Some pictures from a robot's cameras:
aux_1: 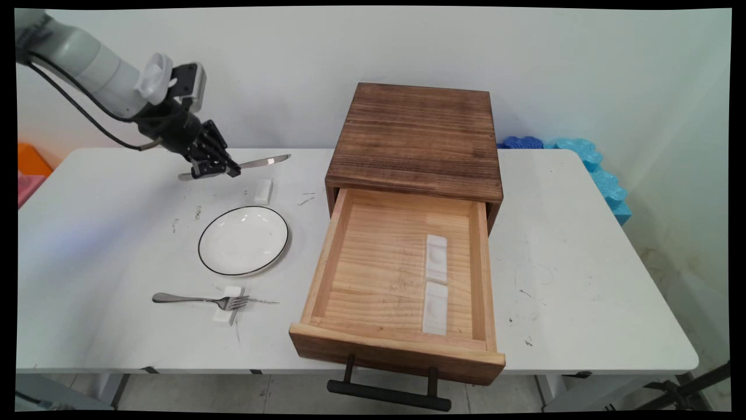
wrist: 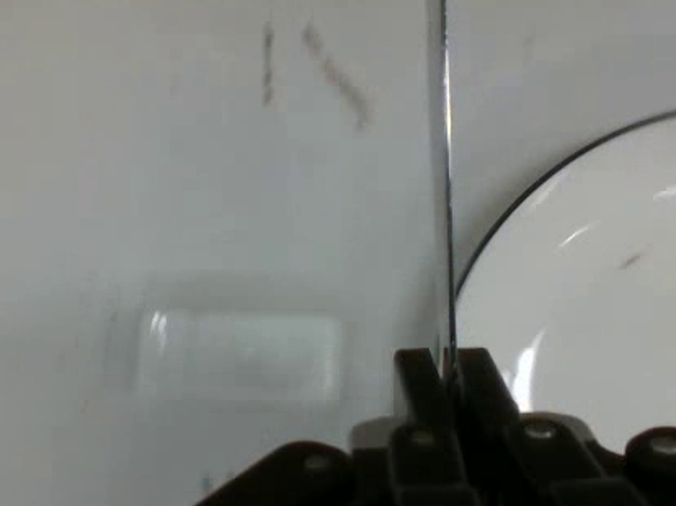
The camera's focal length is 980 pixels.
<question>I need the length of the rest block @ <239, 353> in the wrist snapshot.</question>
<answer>7.8 cm</answer>
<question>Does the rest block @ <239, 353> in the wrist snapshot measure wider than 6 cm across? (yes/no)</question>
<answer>no</answer>
